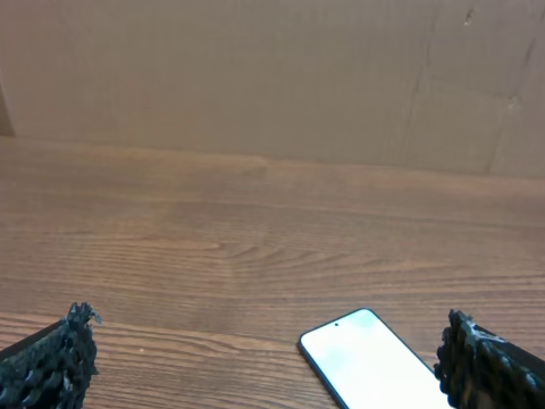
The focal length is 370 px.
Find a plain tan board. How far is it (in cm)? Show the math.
Position in the image: (279, 77)
Edges: (3, 81), (416, 81)
Size in the image = 416 − 3 = 413 px
True size ≈ 65.8 cm
Distance from the camera = focal length × true size ÷ size in the image = 370 × 65.8 ÷ 413 = 58.9 cm
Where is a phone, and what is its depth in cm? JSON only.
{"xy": [374, 374], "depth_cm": 26.7}
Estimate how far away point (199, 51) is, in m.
0.55
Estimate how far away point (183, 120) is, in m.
0.61
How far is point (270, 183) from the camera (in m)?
0.54
